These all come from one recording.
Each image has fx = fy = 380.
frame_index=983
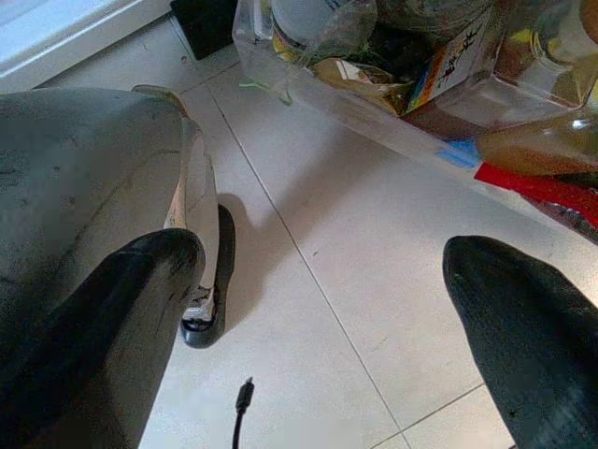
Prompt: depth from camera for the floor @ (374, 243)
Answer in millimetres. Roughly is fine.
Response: 576 millimetres

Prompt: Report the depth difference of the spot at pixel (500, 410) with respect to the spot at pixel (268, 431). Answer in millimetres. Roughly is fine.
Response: -502 millimetres

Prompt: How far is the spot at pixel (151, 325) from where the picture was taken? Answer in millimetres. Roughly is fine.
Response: 73 millimetres

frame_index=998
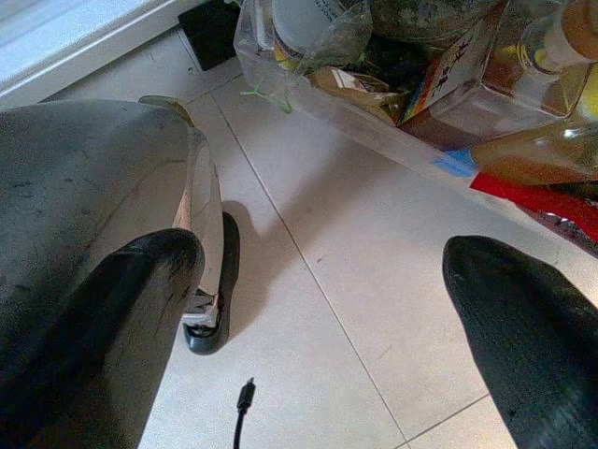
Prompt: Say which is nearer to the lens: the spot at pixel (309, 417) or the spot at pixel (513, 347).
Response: The spot at pixel (513, 347)

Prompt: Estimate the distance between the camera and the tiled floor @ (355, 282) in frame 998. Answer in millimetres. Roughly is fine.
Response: 581 millimetres

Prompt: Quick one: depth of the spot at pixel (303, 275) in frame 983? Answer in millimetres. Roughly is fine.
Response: 578 millimetres

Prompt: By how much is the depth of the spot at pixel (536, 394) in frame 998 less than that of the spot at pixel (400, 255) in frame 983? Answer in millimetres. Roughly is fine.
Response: 509 millimetres

